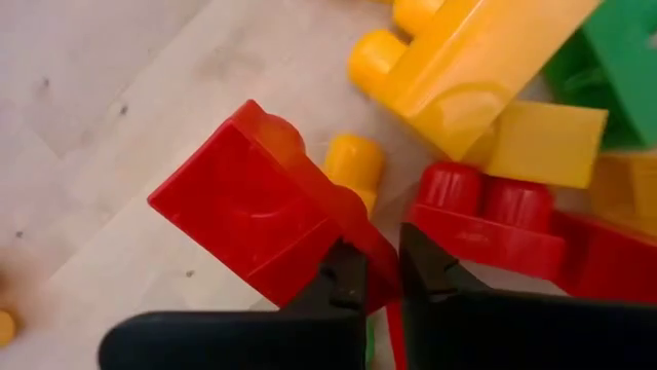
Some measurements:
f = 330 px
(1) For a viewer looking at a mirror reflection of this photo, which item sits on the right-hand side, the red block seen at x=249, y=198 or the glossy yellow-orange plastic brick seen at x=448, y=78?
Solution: the red block
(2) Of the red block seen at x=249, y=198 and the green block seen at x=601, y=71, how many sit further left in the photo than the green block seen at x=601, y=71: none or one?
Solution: one
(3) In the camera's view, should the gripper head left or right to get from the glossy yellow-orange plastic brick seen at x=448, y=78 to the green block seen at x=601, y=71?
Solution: right
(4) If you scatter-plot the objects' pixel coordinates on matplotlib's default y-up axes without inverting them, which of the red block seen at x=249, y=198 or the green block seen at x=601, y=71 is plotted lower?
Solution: the green block
